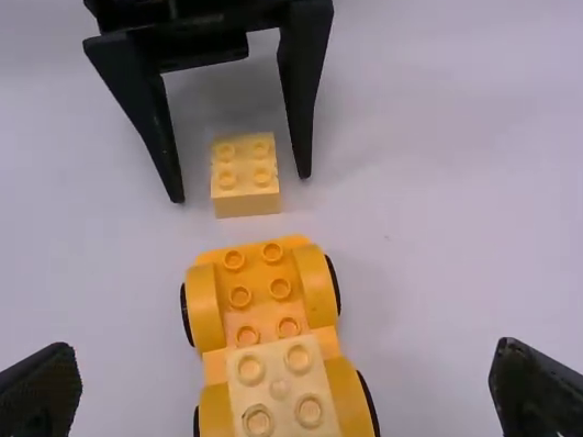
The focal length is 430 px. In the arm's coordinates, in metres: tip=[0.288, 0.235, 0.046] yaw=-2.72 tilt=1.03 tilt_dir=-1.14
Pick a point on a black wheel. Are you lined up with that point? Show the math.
Black wheel: at (368, 394)
Where the gripper would land if lowered straight down: (285, 400)
Error right in the image: about 0.029 m
Error up in the image: about 0.004 m
Image right, in the arm's axes = (cos(yaw), sin(yaw)) = (cos(-2.72), sin(-2.72)) = (-0.912, -0.409)
Image up, in the arm's axes = (-sin(yaw), cos(yaw)) = (0.409, -0.912)
Move = error right * image right + error up * image up = 0.029 * (-0.912, -0.409) + 0.004 * (0.409, -0.912) = (-0.025, -0.016) m
Target = tip + move = (0.288, 0.235) + (-0.025, -0.016) = (0.263, 0.219) m
Distance to move = sqrt((-0.025)^2 + (-0.016)^2) = 0.030 m
Lined up (within 0.02 m)? 0.030 >= 0.02, so no
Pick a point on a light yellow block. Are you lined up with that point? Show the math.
Light yellow block: at (243, 164)
Where the gripper would land if lowered straight down: (285, 400)
Error right in the image: about -0.019 m
Error up in the image: about 0.107 m
Image right, in the arm's axes = (cos(yaw), sin(yaw)) = (cos(-2.72), sin(-2.72)) = (-0.912, -0.409)
Image up, in the arm's axes = (-sin(yaw), cos(yaw)) = (0.409, -0.912)
Move = error right * image right + error up * image up = -0.019 * (-0.912, -0.409) + 0.107 * (0.409, -0.912) = (0.061, -0.090) m
Target = tip + move = (0.288, 0.235) + (0.061, -0.090) = (0.349, 0.145) m
Distance to move = sqrt(0.061^2 + (-0.090)^2) = 0.109 m
Lined up (within 0.02 m)? 0.109 >= 0.02, so no
